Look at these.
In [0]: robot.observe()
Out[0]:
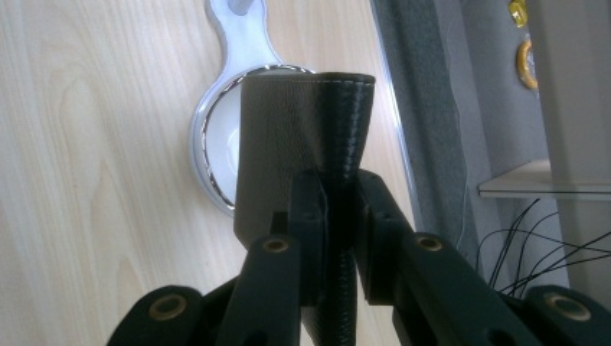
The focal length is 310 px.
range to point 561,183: 121.1 centimetres
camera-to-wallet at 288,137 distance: 11.6 centimetres
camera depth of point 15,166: 23.7 centimetres
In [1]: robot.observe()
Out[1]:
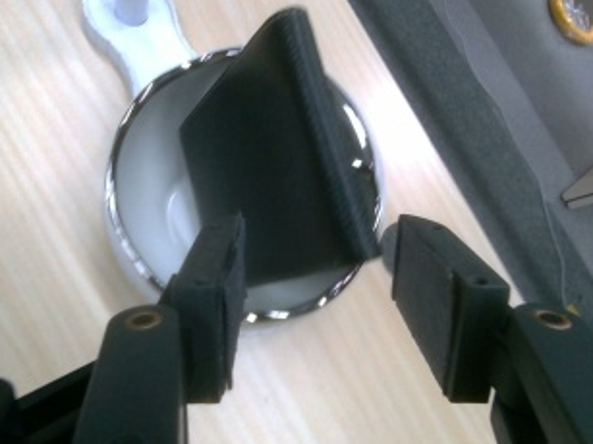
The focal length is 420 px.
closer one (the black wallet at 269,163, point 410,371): the black wallet at 269,163
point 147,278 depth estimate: 17.9 centimetres
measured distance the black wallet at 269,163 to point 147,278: 7.3 centimetres
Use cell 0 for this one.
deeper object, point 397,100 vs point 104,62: point 397,100
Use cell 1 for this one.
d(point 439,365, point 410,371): 24.6 centimetres
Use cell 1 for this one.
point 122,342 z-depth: 6.1 centimetres
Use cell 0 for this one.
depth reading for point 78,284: 25.4 centimetres
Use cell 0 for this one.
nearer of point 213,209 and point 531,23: point 213,209
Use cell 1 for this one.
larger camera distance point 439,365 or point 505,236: point 505,236
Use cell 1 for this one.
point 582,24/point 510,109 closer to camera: point 510,109
